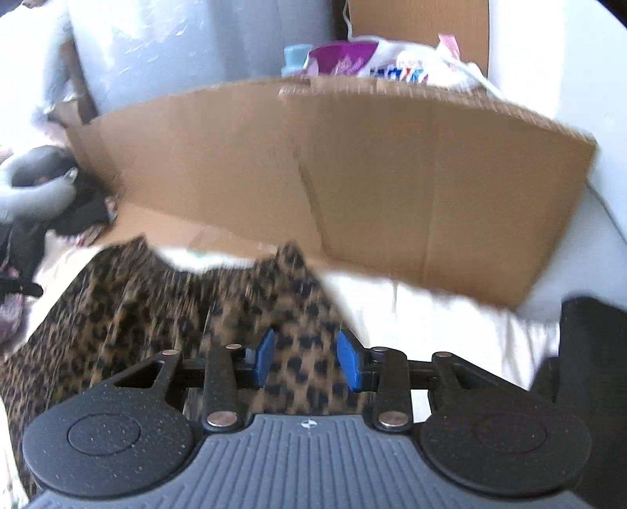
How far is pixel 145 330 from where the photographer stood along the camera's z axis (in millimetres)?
280

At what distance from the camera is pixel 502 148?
0.128 metres

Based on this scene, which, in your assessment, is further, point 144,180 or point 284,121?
point 144,180

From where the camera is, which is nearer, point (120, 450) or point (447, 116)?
point (120, 450)

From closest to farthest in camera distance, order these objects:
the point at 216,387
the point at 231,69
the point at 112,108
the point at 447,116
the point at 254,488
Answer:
the point at 254,488 < the point at 216,387 < the point at 447,116 < the point at 231,69 < the point at 112,108

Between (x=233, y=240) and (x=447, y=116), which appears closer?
(x=447, y=116)

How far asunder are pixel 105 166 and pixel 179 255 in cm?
38.1

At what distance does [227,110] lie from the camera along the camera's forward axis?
25.3 centimetres

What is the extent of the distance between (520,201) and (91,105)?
28.80 inches

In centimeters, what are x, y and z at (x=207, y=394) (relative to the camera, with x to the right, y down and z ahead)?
(-2.6, 3.1, 6.3)

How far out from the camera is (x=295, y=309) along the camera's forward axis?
0.279 metres

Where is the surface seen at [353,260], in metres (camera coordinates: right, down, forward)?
(0.043, -0.007, 0.306)

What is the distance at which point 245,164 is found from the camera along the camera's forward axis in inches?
11.53

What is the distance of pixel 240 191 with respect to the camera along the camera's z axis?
330mm

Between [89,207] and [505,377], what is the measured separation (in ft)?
2.472

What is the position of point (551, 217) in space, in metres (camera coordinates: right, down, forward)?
(0.154, -0.032, 0.140)

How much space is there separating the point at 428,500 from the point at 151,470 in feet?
0.157

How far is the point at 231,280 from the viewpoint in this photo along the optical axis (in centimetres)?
30.5

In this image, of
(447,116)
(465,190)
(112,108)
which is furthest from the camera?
(112,108)

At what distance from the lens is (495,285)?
0.219 m

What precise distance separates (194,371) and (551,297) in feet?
0.957

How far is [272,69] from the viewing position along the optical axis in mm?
317

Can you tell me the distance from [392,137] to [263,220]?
0.692 ft
